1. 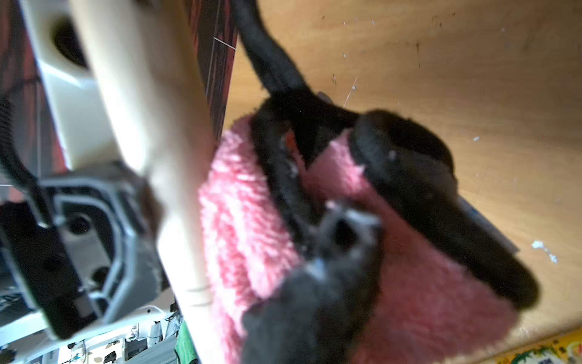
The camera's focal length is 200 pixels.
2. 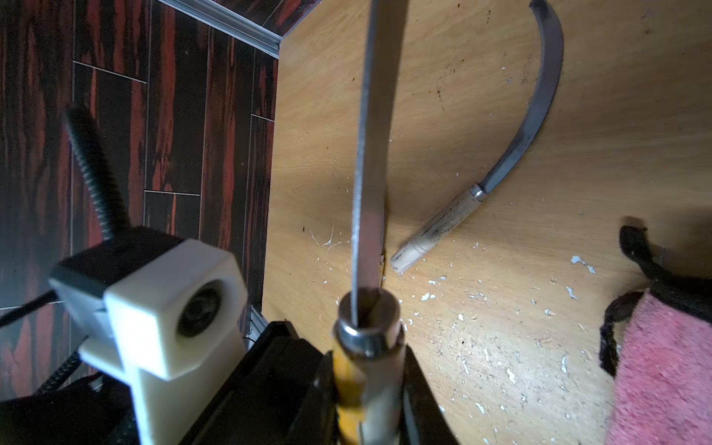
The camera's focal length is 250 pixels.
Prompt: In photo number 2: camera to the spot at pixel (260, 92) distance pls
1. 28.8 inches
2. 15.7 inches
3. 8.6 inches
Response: 1.

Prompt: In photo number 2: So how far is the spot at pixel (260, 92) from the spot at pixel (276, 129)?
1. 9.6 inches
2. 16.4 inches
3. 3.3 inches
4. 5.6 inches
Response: 4.

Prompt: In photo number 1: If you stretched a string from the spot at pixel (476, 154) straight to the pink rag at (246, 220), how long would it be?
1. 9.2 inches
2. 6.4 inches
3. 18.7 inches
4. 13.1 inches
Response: 1.

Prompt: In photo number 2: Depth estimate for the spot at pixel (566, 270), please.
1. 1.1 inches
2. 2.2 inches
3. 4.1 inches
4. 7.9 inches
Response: 4.

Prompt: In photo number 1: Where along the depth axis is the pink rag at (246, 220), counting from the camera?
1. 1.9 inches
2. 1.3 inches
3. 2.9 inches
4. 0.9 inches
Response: 1.

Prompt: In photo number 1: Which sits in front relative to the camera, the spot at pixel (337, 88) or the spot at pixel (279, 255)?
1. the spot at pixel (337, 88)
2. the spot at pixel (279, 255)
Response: 2.

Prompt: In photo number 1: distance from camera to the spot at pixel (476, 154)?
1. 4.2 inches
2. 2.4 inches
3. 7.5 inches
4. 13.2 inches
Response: 3.

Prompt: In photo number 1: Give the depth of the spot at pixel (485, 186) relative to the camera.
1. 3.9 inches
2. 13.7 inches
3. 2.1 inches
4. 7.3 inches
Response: 4.

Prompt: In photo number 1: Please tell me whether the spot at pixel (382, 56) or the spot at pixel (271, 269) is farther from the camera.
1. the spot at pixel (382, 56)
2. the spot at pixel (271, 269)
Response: 1.

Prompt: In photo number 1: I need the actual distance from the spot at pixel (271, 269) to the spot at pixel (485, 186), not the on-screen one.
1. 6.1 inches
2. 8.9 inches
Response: 2.

